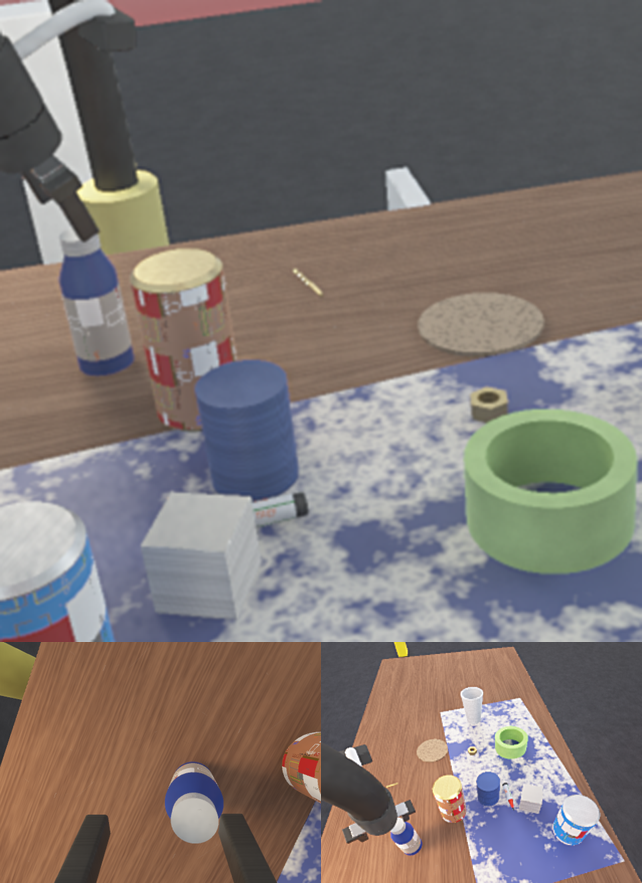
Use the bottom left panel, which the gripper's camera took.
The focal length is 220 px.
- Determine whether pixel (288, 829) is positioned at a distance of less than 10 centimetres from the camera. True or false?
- false
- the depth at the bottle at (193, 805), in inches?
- The bottle at (193, 805) sits about 5.5 inches away.
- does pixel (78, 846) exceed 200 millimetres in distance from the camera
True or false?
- false
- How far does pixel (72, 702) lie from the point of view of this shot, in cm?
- 26.3 centimetres or so.
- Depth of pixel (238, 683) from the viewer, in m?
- 0.236 metres or so.
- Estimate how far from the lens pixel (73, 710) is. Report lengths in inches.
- Roughly 10.4 inches from the viewpoint.
